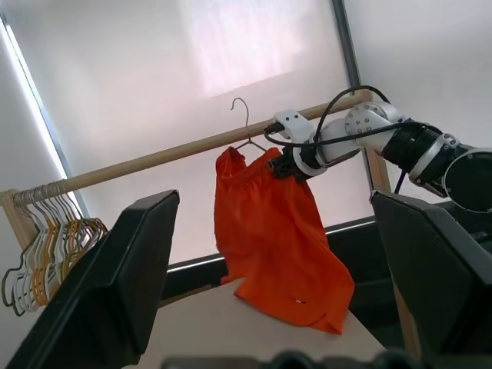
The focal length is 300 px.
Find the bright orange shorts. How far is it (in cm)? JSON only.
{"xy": [272, 231], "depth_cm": 57.6}
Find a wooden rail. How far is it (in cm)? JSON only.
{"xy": [177, 152], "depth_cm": 63.4}
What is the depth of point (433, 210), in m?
0.079
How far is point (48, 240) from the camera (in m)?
0.602
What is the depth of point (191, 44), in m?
1.164
